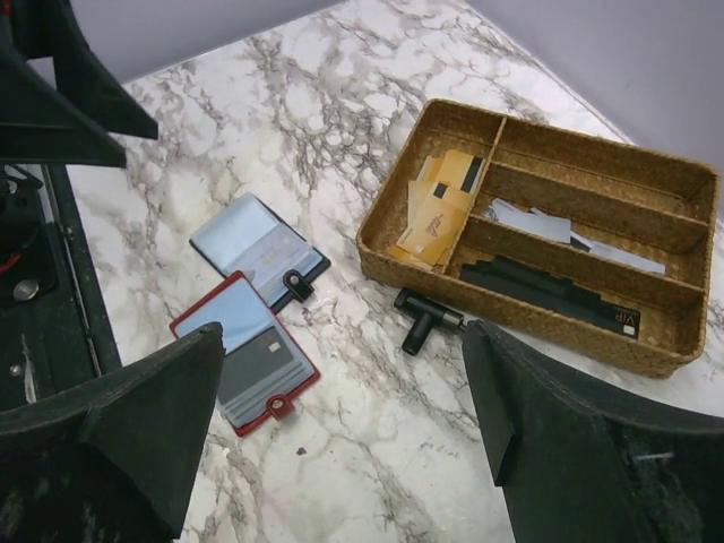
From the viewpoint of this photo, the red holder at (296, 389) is 46.6cm away.
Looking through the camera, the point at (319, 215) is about 57.5cm away.
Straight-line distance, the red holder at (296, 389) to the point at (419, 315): 15.2cm.
